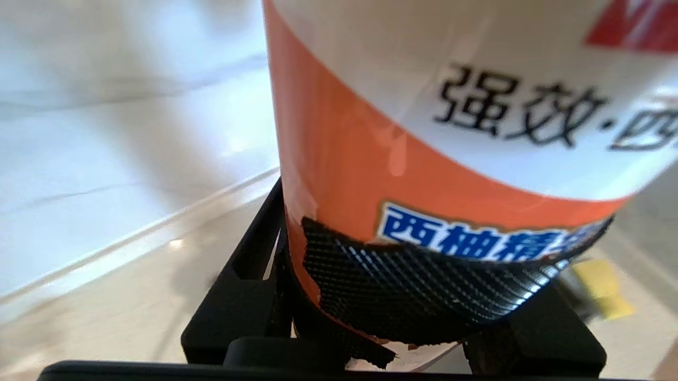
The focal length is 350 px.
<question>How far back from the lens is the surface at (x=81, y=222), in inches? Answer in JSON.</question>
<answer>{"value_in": 18.1}</answer>
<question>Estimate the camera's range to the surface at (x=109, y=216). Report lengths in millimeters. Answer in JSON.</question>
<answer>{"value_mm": 483}</answer>
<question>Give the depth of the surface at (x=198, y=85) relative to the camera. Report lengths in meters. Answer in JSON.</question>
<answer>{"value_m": 0.419}</answer>
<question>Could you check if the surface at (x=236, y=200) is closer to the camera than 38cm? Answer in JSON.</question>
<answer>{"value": false}</answer>
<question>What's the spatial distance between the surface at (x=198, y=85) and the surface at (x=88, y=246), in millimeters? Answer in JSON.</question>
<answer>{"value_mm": 298}</answer>
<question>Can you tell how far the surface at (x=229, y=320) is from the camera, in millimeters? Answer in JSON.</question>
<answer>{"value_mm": 76}</answer>
